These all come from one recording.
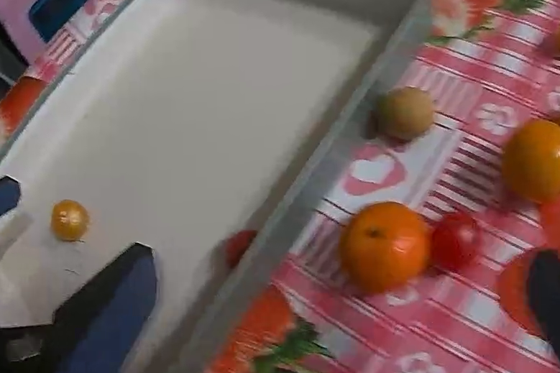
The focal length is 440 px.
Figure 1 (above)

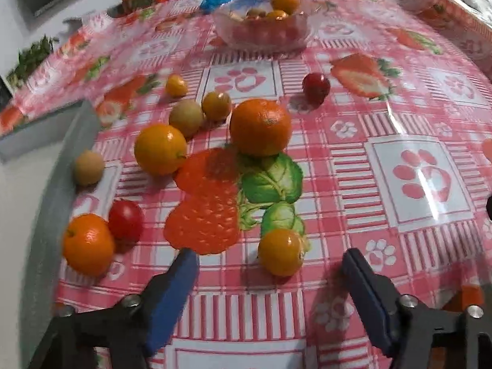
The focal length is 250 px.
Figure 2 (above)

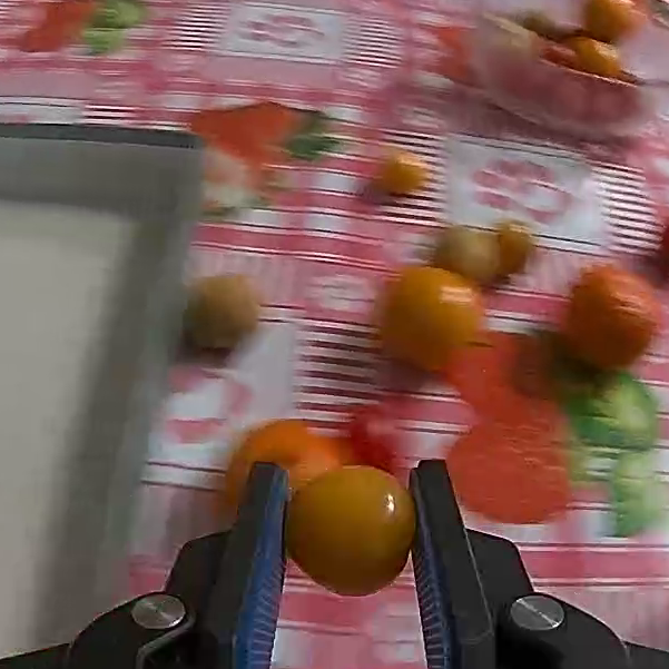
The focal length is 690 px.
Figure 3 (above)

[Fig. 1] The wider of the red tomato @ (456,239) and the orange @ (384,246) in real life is the orange.
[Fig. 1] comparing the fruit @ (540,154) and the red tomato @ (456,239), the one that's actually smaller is the red tomato.
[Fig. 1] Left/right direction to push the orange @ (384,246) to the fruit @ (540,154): right.
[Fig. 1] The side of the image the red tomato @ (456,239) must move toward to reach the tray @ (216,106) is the left.
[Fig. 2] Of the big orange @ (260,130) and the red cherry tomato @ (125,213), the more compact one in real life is the red cherry tomato.
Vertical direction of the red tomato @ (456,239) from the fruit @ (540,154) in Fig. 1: down
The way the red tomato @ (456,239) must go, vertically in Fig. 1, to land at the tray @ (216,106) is up.
